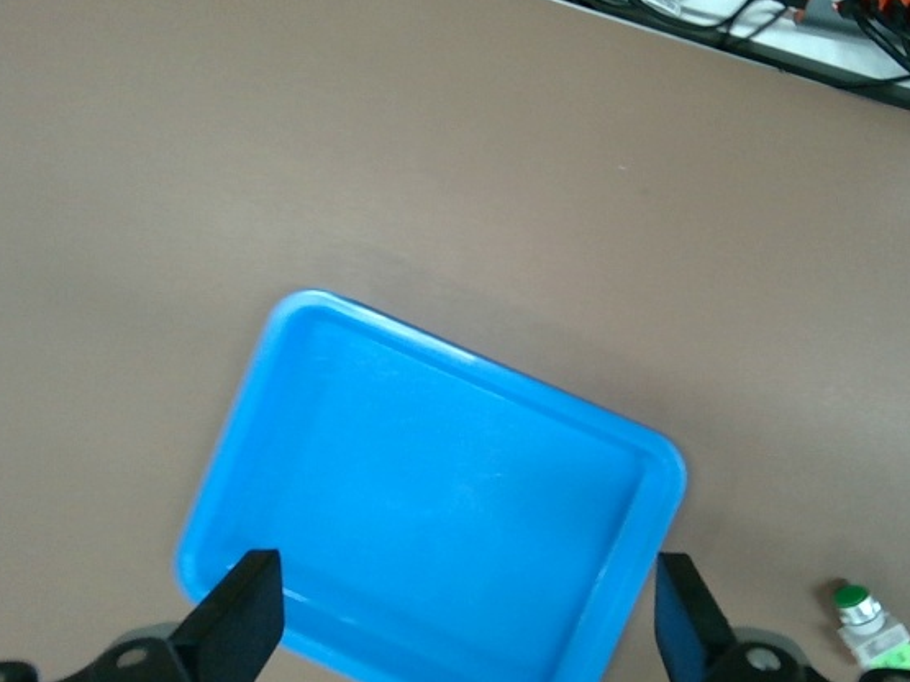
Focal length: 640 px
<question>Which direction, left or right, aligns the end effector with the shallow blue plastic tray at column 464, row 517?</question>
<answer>left</answer>
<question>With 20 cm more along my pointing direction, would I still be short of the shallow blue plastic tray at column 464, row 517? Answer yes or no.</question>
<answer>yes</answer>
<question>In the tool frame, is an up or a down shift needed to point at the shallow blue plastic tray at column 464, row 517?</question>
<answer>down</answer>
